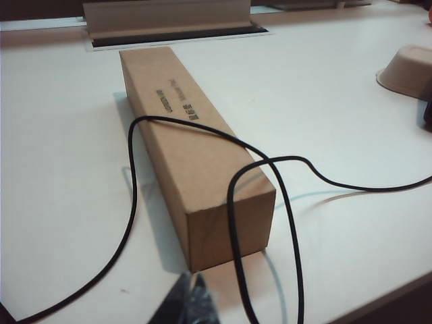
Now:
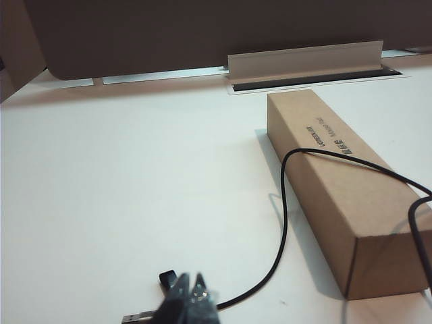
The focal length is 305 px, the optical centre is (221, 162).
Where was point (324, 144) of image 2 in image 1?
[172, 110]
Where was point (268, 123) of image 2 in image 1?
[125, 85]
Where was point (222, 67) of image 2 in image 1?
[81, 18]
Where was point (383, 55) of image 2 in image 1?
[251, 11]
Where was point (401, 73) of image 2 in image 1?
[267, 30]
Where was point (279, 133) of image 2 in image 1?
[133, 98]
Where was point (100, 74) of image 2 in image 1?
out of view
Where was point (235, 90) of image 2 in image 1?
[94, 45]
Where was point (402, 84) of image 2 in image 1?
[267, 42]
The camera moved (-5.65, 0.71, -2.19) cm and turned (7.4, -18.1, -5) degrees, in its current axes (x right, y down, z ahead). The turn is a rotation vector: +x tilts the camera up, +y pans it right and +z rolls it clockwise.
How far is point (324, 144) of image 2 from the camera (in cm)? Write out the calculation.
In image 1: (172, 110)
Lens distortion: small
Without the rotation = (172, 110) rotated by (-7.4, 18.1, 5) degrees = (272, 150)
Parallax in x = 272 - 324 = -52 px
Pixels from centre = 272 - 221 = 51 px
Depth = (focal length · move right - pixels from centre · move ahead) / parallax = (305 · (-5.65) - 51 · (-2.19)) / (-52) = (-1723.25 - (-111.69)) / (-52) = -1611.56 / (-52) = 31.0 cm
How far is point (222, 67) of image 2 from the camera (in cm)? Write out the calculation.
In image 1: (81, 18)
Lens distortion: small
Without the rotation = (81, 18) rotated by (-7.4, 18.1, 5) degrees = (199, 67)
Parallax in x = 199 - 222 = -23 px
Pixels from centre = 199 - 221 = -22 px
Depth = (focal length · move right - pixels from centre · move ahead) / parallax = (305 · (-5.65) - (-22) · (-2.19)) / (-23) = (-1723.25 - 48.18) / (-23) = -1771.43 / (-23) = 77.0 cm
